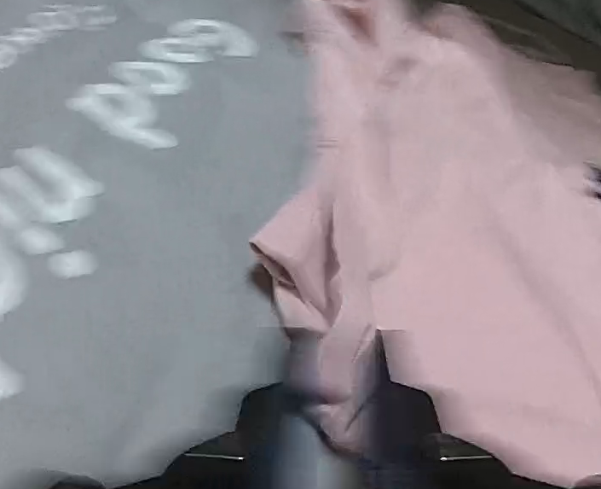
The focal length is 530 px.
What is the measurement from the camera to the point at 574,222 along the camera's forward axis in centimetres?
18.6

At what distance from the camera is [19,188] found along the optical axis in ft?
0.43

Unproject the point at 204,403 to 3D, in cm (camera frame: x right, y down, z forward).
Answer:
(-2.2, 3.6, 11.5)

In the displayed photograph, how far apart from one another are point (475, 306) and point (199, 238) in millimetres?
81

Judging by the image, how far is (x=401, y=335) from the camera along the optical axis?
0.14m

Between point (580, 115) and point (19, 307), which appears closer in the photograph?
point (19, 307)

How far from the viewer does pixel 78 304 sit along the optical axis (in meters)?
0.12

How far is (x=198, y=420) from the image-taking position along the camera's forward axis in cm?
11.2

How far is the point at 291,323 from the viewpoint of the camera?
13.3 cm

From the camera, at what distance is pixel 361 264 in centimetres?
14.4

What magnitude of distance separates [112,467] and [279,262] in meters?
0.07

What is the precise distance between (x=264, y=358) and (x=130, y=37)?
149 millimetres

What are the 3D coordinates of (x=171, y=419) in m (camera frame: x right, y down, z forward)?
(-0.029, 0.040, 0.111)

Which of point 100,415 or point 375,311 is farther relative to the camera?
point 375,311

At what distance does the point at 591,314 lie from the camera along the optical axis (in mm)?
162

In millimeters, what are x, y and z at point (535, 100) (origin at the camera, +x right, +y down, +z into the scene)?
(144, -87, 290)

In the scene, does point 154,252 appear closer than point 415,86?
Yes

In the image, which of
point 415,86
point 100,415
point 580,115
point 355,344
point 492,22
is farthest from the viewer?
point 492,22

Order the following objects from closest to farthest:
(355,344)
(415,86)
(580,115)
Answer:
(355,344) → (415,86) → (580,115)

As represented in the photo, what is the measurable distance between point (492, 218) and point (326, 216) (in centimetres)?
6.0

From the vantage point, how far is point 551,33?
1.508ft

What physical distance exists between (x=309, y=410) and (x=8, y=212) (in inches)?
3.66

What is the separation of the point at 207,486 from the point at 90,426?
0.130ft
